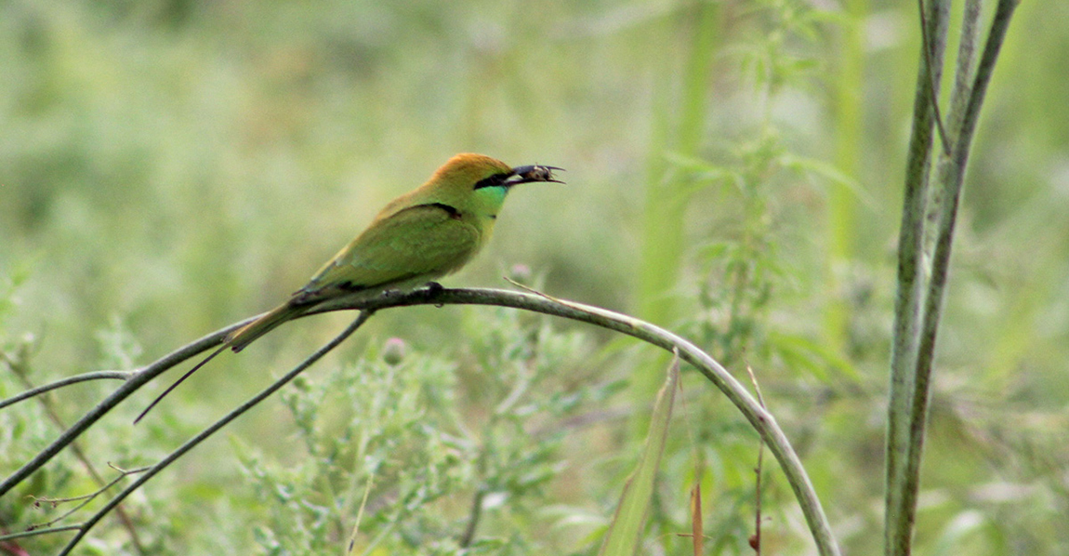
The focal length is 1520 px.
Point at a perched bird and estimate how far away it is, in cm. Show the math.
Location: (404, 243)
Endpoints: (138, 419), (551, 165)
Span in the image = √((551 - 138)² + (419 - 165)²) = 485 px
Actual span ≈ 21.5 cm
Depth = focal length · actual span / span in the image = 1520 · 21.5 / 485 = 67.4 cm
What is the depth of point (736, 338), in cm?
69.2
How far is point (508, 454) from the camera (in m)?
0.679
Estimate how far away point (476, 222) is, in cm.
70.2
